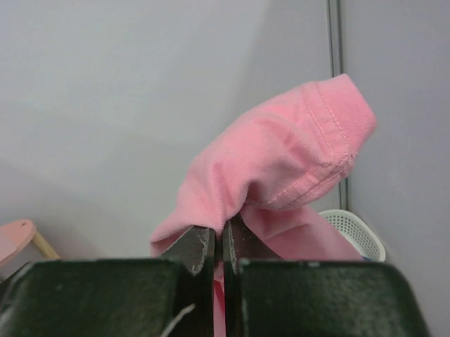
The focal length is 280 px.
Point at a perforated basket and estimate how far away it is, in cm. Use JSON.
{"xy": [352, 227], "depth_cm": 81.5}
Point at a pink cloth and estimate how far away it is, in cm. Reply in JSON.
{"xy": [290, 149], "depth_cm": 11.3}
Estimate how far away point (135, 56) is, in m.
0.622
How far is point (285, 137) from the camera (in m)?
0.113
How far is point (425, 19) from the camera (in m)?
0.378
